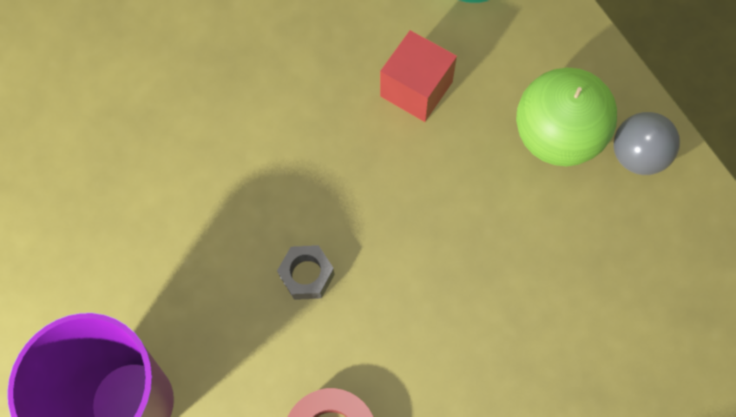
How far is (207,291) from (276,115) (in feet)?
0.446

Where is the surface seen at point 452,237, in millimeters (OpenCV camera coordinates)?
(58, 20, 562)

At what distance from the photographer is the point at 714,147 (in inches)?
51.09

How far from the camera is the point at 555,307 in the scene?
1.787 feet

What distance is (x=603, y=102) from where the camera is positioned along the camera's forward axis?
0.530m

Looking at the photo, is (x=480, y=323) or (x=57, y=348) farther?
(x=480, y=323)

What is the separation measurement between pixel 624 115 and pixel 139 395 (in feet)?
1.259

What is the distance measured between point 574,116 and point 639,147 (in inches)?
2.06

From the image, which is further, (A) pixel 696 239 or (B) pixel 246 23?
(B) pixel 246 23

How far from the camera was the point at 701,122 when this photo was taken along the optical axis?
4.306 feet

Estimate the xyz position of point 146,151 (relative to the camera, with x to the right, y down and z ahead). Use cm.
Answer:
(-15.8, -4.1, 58.8)

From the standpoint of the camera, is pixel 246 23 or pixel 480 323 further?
pixel 246 23

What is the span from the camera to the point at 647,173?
55.2cm

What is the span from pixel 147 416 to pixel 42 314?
14.5cm

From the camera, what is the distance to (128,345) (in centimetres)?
48.9

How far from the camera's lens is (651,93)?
594 millimetres

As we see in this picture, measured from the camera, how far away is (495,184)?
1.883 ft
